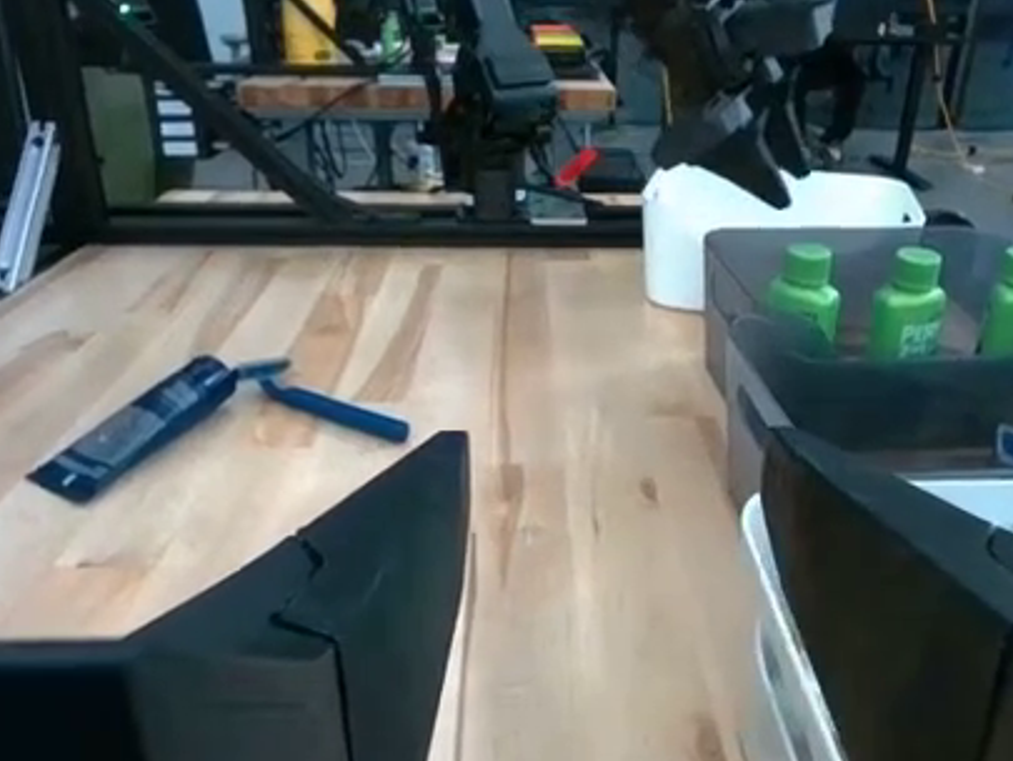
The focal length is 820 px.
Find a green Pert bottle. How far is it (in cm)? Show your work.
Pixel: (801, 294)
Edges: (780, 275), (840, 301)
Size in the image = √((840 − 780)² + (301 − 275)²) = 65 px
Physical size ≈ 3.3 cm
Distance from the camera = focal length × physical size / size in the image = 820 × 3.3 / 65 = 41.6 cm
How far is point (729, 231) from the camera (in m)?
0.507
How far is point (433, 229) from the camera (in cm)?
72.4
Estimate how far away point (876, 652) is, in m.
0.079
